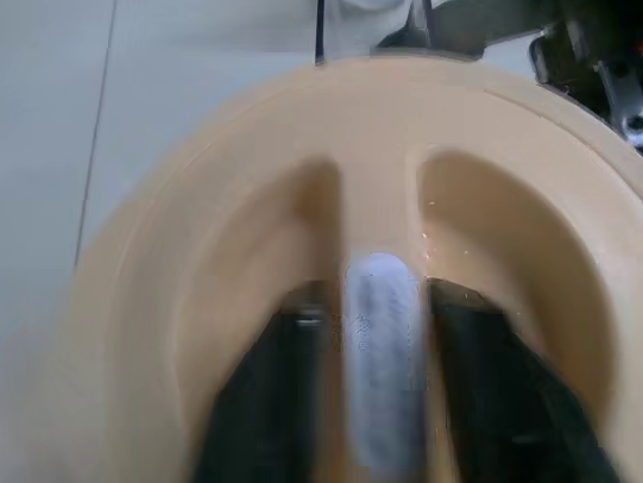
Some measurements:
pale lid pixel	(522, 208)
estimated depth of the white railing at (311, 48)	No white railing in this image
